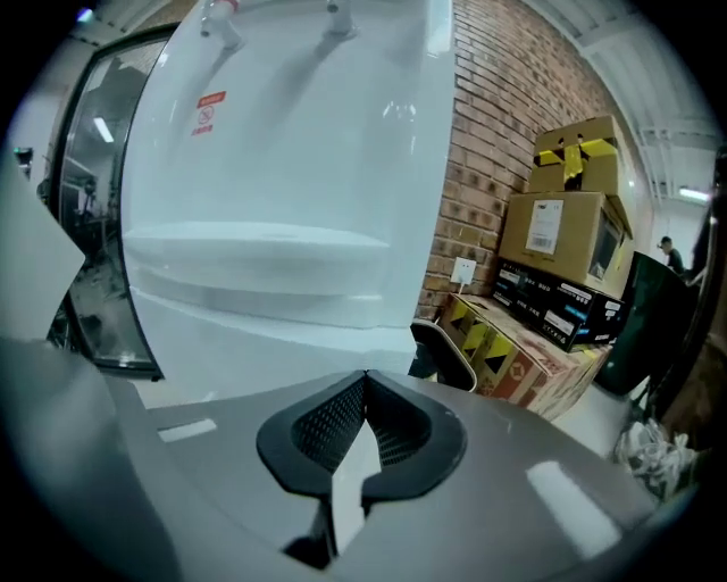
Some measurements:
The depth offset of point x=462, y=186 relative to point x=248, y=177 is 34.3 centimeters.
Depth comparison of point x=486, y=334 and point x=259, y=331: the farther is point x=486, y=334.
distance from point x=462, y=186 to point x=343, y=327 is roughly 58.2 centimeters
The estimated depth of point x=343, y=327 from the camera is 12.0 centimeters.
Measured from the camera, point x=331, y=165 is 11.3 centimeters away.
The direct distance between point x=486, y=334 and point x=259, y=331 works out to 45.4 centimeters.
The distance from the camera to point x=294, y=165 is 11.3 centimeters.
